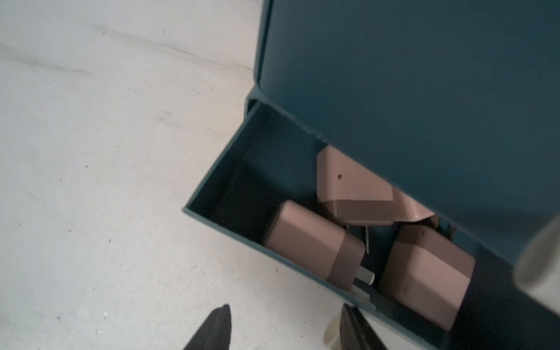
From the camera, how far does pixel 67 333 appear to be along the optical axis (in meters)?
0.167

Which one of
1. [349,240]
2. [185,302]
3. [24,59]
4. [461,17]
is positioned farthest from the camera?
[24,59]

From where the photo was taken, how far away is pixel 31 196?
0.186m

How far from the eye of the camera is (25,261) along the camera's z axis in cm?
17.3

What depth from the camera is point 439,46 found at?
5.1cm

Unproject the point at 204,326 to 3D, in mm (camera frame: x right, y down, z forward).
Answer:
(-24, 46, 79)

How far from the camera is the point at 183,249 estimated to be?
7.92 inches

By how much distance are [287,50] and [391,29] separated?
0.084 feet

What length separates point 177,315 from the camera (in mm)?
186

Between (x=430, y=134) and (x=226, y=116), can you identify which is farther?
(x=226, y=116)

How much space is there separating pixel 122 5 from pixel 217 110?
137 mm

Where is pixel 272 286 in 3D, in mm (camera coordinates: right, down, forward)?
(-6, 91, 210)

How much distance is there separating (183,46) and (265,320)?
0.259m

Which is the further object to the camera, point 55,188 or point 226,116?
point 226,116

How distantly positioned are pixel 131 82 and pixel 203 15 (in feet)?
0.359

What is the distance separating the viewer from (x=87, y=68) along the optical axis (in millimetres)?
225

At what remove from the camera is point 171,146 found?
22.4 cm

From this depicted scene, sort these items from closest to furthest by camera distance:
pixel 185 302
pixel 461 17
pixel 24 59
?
pixel 461 17 < pixel 185 302 < pixel 24 59

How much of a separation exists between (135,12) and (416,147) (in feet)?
0.985

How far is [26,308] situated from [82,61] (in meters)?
0.188

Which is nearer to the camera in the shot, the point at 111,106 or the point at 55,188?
the point at 55,188

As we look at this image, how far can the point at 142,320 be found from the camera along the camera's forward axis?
18.0 centimetres

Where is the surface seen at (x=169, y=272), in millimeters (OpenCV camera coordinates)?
(-87, 72, 193)
